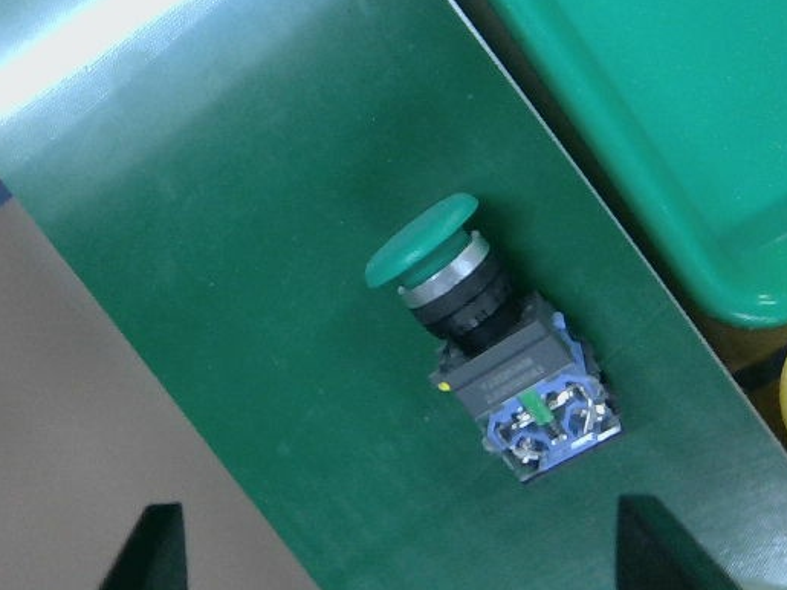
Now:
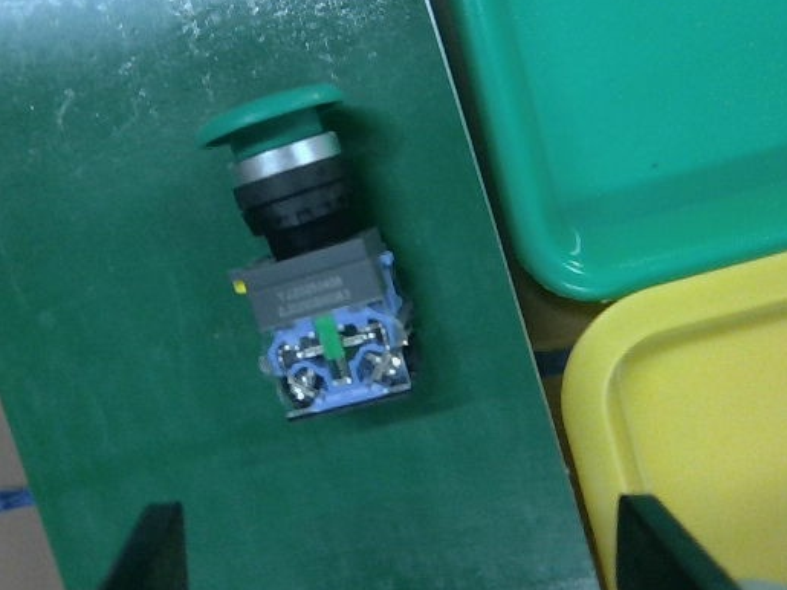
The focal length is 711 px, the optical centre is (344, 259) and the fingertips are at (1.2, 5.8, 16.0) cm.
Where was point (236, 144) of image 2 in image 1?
[403, 277]
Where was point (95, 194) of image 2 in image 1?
[287, 336]
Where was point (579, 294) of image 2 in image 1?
[773, 322]
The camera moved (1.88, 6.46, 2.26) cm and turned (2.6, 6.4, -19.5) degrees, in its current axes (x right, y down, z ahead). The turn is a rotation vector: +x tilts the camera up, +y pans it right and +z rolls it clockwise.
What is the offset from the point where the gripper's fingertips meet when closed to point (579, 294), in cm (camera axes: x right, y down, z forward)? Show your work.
Match in image 1: (773, 322)
Lens distortion: small
Corrected for the turn = (773, 322) rotated by (-2.6, -6.4, 19.5) degrees = (628, 470)
Parallax in y = 470 - 294 = 176 px
Pixels from centre = 470 - 259 = 211 px
Depth = (focal length × move down - pixels from centre × move ahead) / parallax = (711 × 6.46 - 211 × 2.26) / 176 = (4593.06 - 476.86) / 176 = 4116.2 / 176 = 23.4 cm
Right of the camera = (x - centre x) × depth / focal length = (579 - 344) × 23.4 / 711 = 7.7 cm
Down from the camera = (y - centre y) × depth / focal length = (294 - 259) × 23.4 / 711 = 1.2 cm
From the fingertips = (right, down, depth) - fingertips = (7.7, 1.2, 23.4) - (1.2, 5.8, 16.0) = (6.5, -4.6, 7.4) cm
Is that point where the fingertips would close? no
